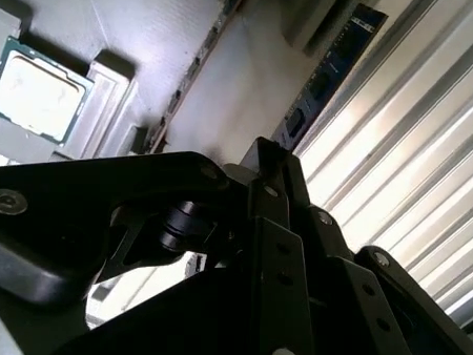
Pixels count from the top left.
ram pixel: x=335, y=58
